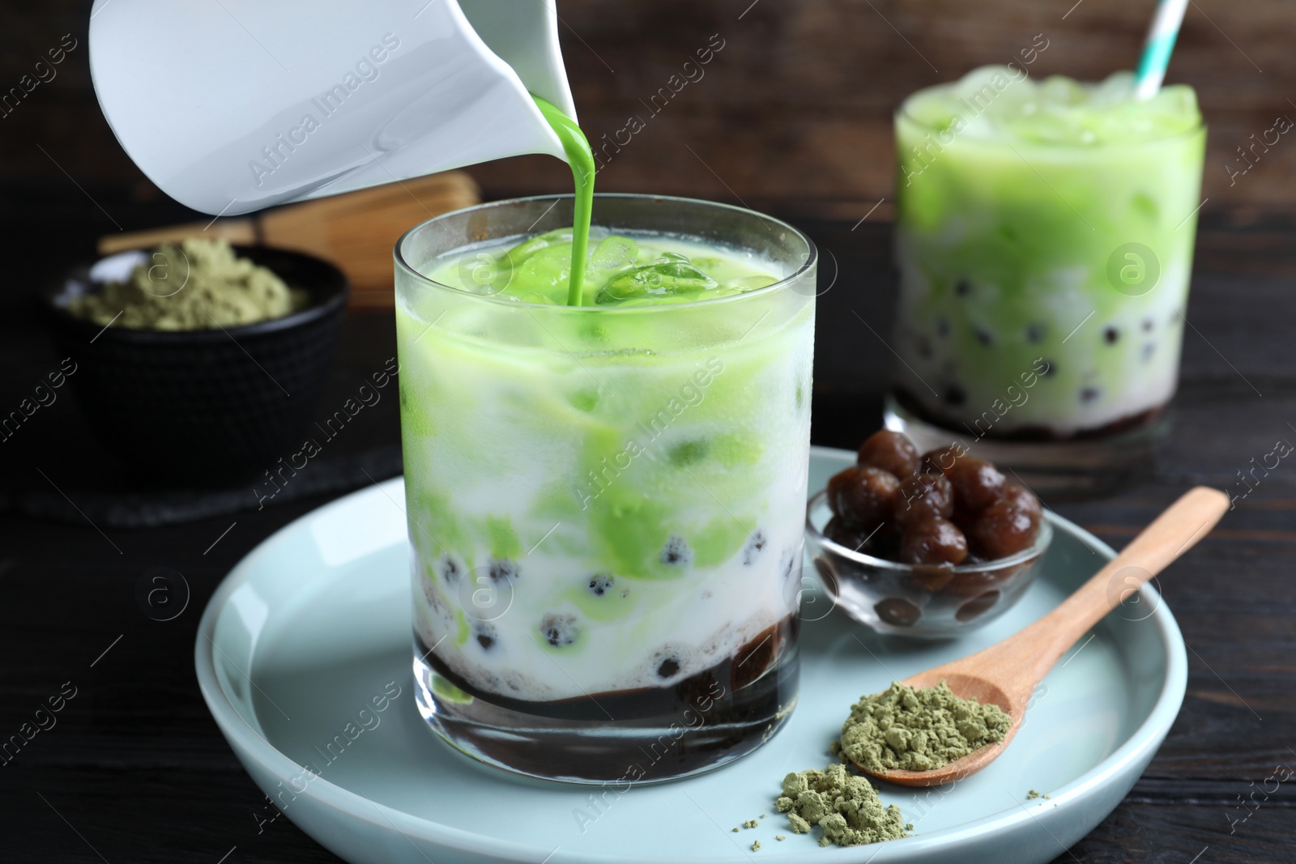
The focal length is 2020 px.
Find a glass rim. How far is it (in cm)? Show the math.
Pixel: (608, 308)
Edge pixels: (394, 254), (818, 258)
Apparent size = sqrt((818 - 394)^2 + (258 - 254)^2) = 424 px
Physical size ≈ 8.2 cm
Depth = focal length * physical size / apparent size = 2020 * 8.2 / 424 = 39.1 cm
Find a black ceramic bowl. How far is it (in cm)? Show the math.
Pixel: (202, 376)
Edge pixels: (75, 391), (334, 352)
Apparent size = sqrt((334 - 75)^2 + (391 - 352)^2) = 262 px
Physical size ≈ 6.9 cm
Depth = focal length * physical size / apparent size = 2020 * 6.9 / 262 = 53.2 cm
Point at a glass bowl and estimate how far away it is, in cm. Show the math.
Pixel: (918, 583)
Edge pixels: (820, 572), (1021, 593)
Apparent size = sqrt((1021 - 820)^2 + (593 - 572)^2) = 202 px
Physical size ≈ 4.5 cm
Depth = focal length * physical size / apparent size = 2020 * 4.5 / 202 = 45.0 cm
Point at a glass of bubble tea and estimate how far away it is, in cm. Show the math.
Pixel: (608, 481)
Edge pixels: (603, 196), (608, 781)
Apparent size = sqrt((608 - 603)^2 + (781 - 196)^2) = 585 px
Physical size ≈ 11.3 cm
Depth = focal length * physical size / apparent size = 2020 * 11.3 / 585 = 39.0 cm
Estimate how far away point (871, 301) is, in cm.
69.2
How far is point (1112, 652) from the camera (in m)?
0.44
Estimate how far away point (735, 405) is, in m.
0.38
